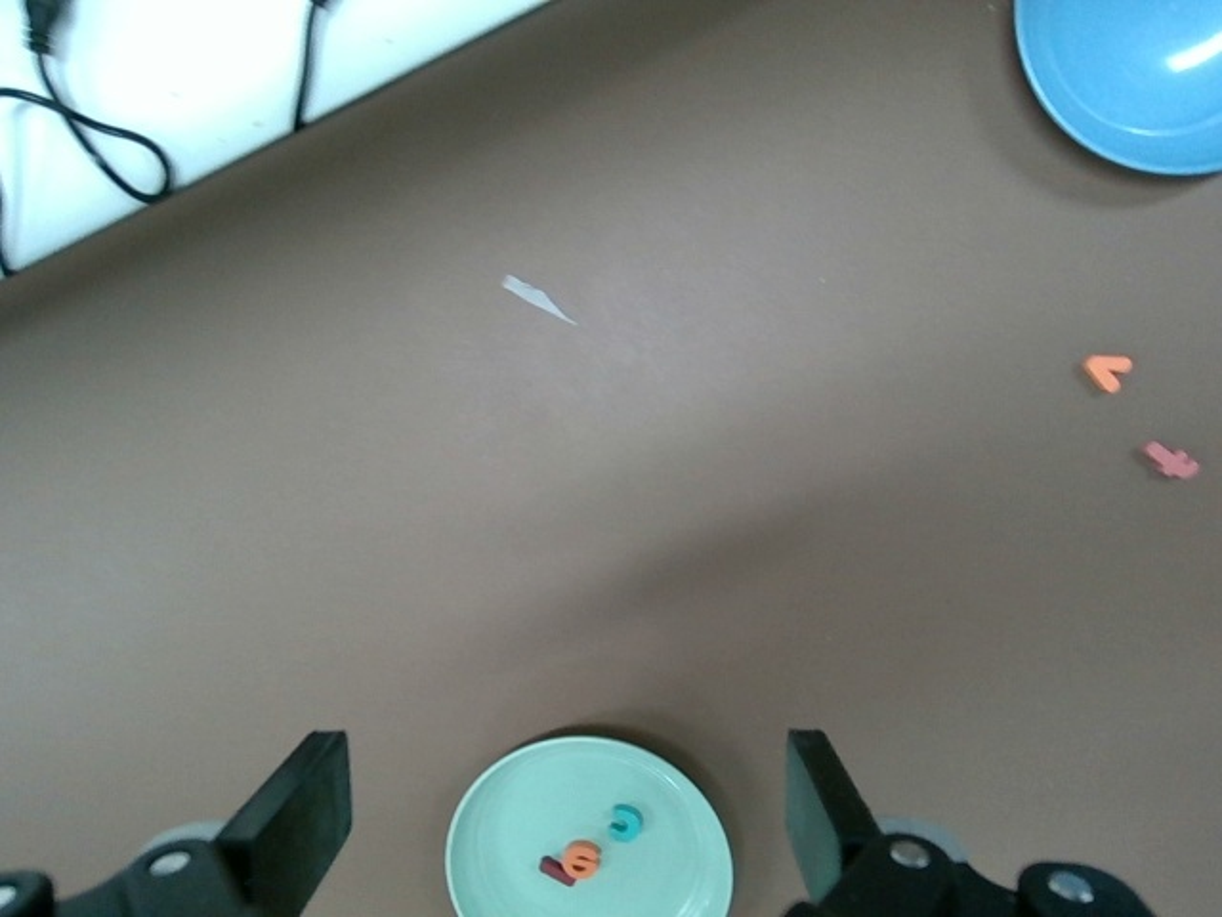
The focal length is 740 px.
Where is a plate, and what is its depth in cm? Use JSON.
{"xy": [548, 793], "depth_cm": 51.7}
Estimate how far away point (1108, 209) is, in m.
0.447
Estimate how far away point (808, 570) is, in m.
0.490
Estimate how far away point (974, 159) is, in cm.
45.0
